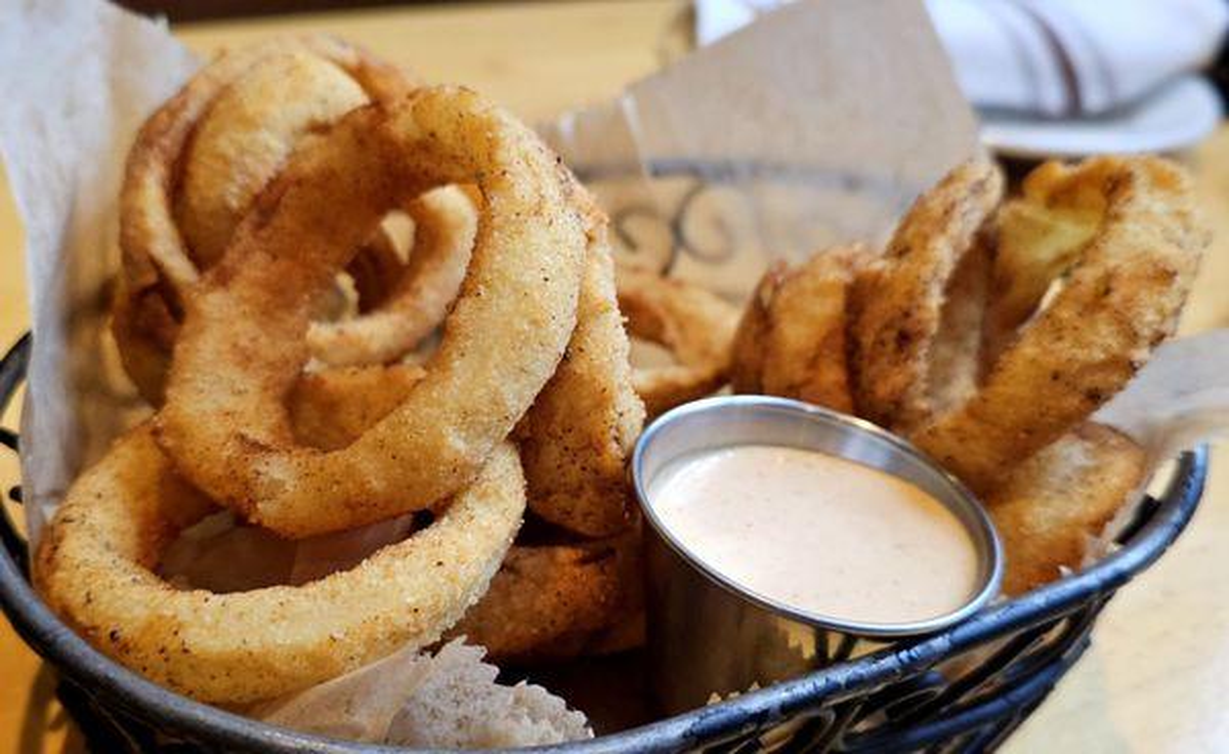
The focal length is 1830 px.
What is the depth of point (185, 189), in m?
0.37
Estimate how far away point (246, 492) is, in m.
0.32
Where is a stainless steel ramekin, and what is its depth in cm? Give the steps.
Location: (750, 621)
Edges: (652, 650), (910, 445)
Apparent span = sqrt((910 - 652)**2 + (650 - 445)**2) = 330 px
Physical span ~ 6.0 cm
Distance from the camera = focal length * physical span / apparent span = 1830 * 6.0 / 330 = 33.3 cm
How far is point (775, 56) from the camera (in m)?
0.44
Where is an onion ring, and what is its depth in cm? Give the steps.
Location: (265, 617)
Edges: (35, 580), (486, 584)
Apparent span = sqrt((486 - 35)**2 + (584 - 580)**2) = 451 px
Physical span ~ 7.3 cm
Distance from the camera = focal length * physical span / apparent span = 1830 * 7.3 / 451 = 29.6 cm
